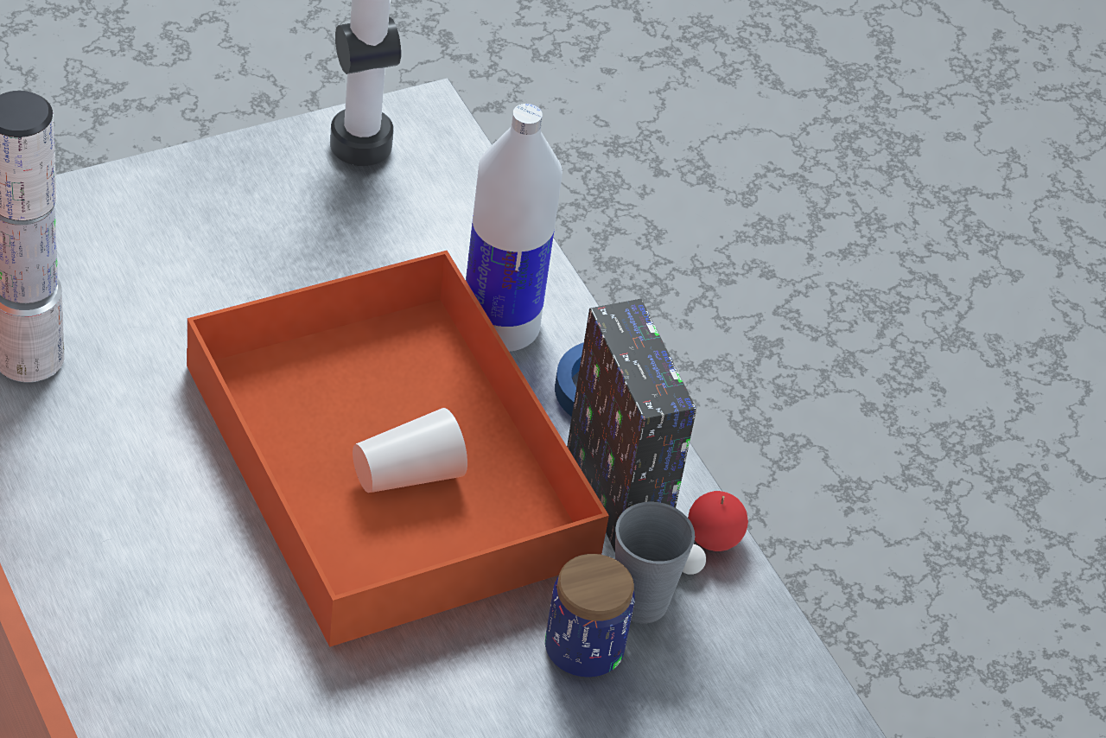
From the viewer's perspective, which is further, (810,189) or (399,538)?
(810,189)

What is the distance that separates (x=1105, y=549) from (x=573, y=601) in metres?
1.38

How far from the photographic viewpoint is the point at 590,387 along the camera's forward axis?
9.235 ft

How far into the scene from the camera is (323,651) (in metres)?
2.72

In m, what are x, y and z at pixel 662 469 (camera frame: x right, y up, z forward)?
(0.109, -0.100, 2.748)

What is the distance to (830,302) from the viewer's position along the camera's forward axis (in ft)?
13.41

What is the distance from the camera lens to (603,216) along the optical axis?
13.655 feet

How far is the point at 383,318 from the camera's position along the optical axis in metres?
3.02

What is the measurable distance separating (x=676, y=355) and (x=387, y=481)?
1.23 meters

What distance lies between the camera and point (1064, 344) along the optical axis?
4.08m

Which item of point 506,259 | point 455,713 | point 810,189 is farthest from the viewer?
point 810,189

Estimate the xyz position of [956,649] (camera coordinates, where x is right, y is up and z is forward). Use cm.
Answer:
(53.8, -37.3, 367.0)

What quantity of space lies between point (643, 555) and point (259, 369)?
47.8cm

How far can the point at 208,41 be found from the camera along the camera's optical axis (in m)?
4.34

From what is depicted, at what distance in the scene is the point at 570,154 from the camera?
13.938ft

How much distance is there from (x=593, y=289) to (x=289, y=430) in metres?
1.22
